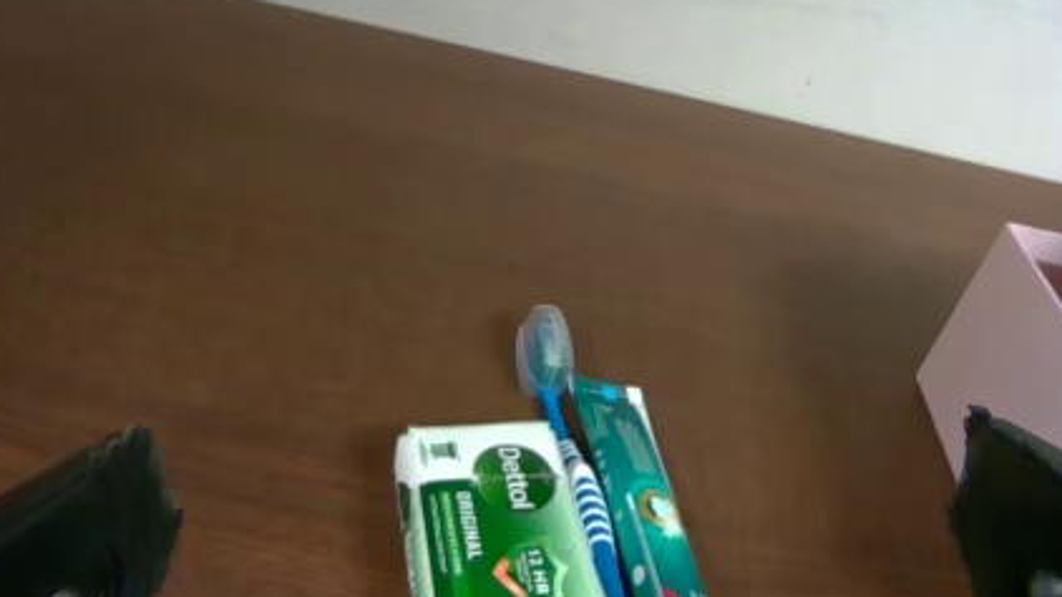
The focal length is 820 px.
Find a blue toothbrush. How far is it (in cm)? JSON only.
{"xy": [544, 353], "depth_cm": 33.0}
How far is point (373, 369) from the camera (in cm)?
33.1
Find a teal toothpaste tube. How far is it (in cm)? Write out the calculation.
Pixel: (655, 550)
Endpoints: (613, 513), (673, 493)
Span in the image = sqrt((673 - 613)^2 + (513 - 493)^2) = 63 px
Physical span: about 2.2 cm
Distance from the camera = focal length * physical span / span in the image = 820 * 2.2 / 63 = 28.6 cm
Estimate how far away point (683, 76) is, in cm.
62.3
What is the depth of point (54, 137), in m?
0.421
